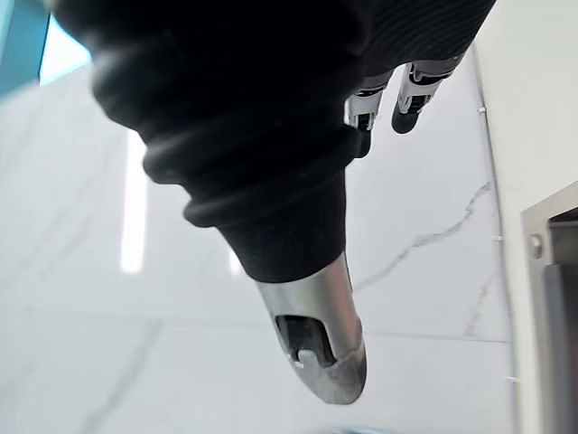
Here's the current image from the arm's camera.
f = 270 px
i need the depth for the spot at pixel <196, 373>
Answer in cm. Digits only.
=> 52.6
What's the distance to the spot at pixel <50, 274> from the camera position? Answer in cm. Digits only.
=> 74.2
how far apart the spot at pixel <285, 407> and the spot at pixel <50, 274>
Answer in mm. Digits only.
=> 716
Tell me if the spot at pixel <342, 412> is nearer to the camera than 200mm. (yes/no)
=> No.
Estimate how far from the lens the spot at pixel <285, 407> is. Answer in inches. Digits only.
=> 19.7
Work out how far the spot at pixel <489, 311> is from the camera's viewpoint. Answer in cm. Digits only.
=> 42.6
